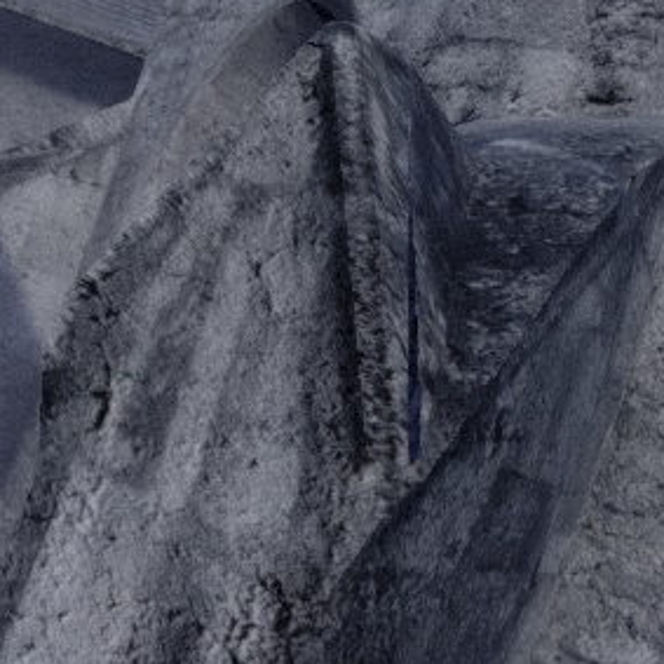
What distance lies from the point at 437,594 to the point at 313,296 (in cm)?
54

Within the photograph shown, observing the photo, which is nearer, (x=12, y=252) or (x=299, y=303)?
(x=299, y=303)

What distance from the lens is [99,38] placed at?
6.19m

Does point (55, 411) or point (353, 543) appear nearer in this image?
point (353, 543)

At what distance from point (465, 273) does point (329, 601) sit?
21.2 inches

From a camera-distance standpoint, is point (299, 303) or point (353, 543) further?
point (299, 303)

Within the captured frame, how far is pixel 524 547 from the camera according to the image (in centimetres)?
153

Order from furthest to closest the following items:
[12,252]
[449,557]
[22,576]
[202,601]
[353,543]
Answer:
[12,252]
[449,557]
[22,576]
[202,601]
[353,543]

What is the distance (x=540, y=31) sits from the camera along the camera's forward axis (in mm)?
2193

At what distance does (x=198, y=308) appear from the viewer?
1026 mm

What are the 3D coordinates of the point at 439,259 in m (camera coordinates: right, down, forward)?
(0.15, -0.10, 1.08)

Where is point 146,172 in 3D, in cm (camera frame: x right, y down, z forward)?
(-87, -74, 343)

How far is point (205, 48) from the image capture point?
11.1 feet

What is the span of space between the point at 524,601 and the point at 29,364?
9.17 ft

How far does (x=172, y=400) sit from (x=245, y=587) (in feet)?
0.88

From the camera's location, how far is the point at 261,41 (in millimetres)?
3190

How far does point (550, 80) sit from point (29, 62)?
6045 mm

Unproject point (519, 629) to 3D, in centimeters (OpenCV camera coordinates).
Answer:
(41, 66, 168)

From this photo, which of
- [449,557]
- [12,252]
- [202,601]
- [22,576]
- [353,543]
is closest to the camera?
[353,543]

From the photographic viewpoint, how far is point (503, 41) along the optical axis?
7.32 feet

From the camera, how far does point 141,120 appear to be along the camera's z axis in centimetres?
365

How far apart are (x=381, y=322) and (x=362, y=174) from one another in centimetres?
20

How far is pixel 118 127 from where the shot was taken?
3745mm
